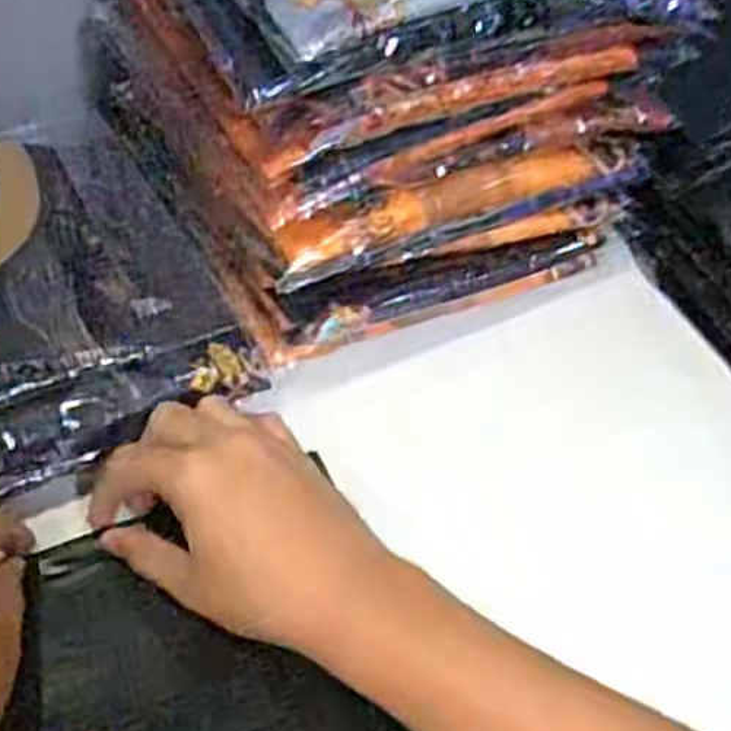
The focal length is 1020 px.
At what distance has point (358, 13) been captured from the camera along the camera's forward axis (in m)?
0.417

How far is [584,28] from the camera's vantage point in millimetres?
484

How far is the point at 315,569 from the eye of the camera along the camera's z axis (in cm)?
42.4

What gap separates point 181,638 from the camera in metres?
0.431

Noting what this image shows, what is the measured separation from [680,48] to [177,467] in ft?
1.073

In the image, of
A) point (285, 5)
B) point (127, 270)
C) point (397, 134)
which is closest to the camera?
point (285, 5)

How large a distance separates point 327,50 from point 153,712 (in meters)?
0.280

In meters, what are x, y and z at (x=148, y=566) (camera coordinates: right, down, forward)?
(-0.100, 0.092, 0.464)

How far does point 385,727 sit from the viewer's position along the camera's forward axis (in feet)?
1.345

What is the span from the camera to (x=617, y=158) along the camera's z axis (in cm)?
58.1

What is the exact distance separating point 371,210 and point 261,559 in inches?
7.17

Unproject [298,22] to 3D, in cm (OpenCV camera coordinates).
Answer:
(-2.8, -14.3, 42.1)

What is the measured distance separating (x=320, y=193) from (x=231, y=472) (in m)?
0.138

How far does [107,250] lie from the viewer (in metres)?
0.538

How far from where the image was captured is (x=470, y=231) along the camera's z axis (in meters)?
0.556

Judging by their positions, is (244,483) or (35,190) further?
(35,190)

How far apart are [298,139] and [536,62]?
0.413 ft

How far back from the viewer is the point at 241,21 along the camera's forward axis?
1.404 ft

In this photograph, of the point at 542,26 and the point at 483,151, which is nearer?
the point at 542,26

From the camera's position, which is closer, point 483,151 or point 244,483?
point 244,483

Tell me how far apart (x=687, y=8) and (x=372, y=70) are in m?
0.168

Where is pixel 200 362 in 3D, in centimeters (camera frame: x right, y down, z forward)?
(-8.4, -0.2, 51.1)

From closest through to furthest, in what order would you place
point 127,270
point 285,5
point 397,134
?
point 285,5, point 397,134, point 127,270
